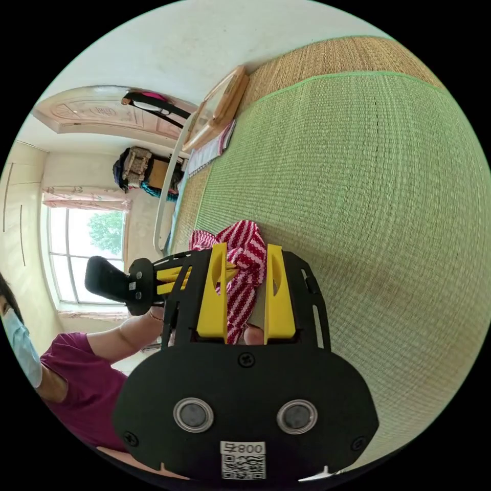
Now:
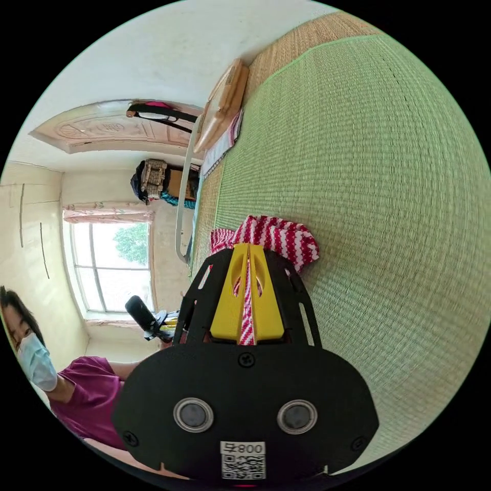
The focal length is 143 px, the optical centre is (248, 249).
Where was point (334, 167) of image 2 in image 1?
[300, 200]
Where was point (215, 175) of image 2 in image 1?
[199, 177]
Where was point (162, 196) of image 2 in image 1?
[142, 186]
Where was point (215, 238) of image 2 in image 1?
[196, 238]
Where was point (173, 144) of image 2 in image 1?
[160, 135]
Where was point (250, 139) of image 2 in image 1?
[238, 153]
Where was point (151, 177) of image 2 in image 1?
[134, 166]
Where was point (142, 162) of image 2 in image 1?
[127, 149]
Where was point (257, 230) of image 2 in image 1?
[234, 241]
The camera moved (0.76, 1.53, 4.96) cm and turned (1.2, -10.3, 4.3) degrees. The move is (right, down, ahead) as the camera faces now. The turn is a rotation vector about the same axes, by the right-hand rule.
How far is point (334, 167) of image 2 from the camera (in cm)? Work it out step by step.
Match in image 1: (300, 200)
Lens distortion: too large to triangulate
Depth ~ 11.9 cm
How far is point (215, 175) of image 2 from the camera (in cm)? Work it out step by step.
Match in image 1: (199, 177)
Lens distortion: too large to triangulate
Depth ~ 46.4 cm
